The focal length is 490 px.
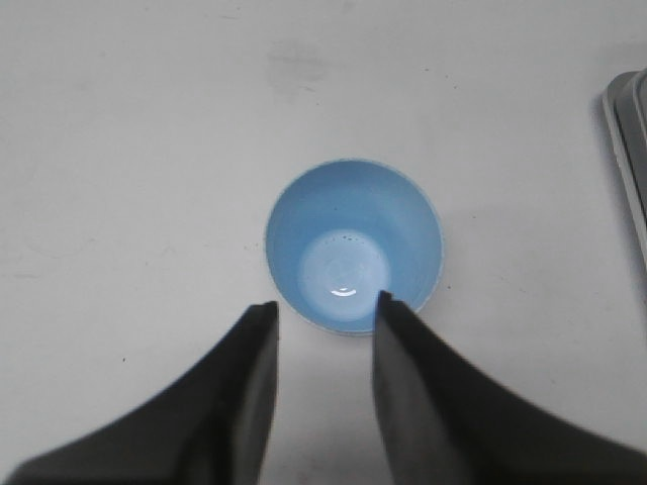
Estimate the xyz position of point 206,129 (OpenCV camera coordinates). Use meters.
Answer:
(-0.073, -0.056, 0.307)

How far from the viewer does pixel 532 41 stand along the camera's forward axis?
329 millimetres

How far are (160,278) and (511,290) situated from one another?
0.653 feet

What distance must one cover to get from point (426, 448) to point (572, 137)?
0.28 meters

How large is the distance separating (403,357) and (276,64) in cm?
26.4

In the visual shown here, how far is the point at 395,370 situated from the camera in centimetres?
9.9

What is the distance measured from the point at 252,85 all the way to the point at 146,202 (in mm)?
99

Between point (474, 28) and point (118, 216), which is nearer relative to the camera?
point (118, 216)

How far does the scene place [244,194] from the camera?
0.30 metres

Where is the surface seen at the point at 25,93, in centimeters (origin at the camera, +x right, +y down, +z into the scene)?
(-18.5, -7.9, 31.0)

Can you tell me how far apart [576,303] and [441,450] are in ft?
0.80

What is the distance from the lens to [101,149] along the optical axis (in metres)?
0.30

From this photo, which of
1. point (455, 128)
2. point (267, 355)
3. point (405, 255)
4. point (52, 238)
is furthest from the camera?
point (455, 128)

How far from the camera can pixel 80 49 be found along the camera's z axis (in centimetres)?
32.0

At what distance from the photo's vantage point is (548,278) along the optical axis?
285 mm

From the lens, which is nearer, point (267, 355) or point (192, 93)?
point (267, 355)

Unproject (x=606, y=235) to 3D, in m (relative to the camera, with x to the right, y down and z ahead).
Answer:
(0.165, 0.009, 0.292)

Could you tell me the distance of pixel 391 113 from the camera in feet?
1.03

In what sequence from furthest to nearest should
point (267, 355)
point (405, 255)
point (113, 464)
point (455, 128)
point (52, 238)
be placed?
point (455, 128)
point (52, 238)
point (405, 255)
point (267, 355)
point (113, 464)

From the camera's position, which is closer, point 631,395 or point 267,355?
point 267,355

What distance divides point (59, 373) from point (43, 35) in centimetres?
21.2

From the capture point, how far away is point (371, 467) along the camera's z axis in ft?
0.84

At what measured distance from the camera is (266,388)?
10.3 centimetres
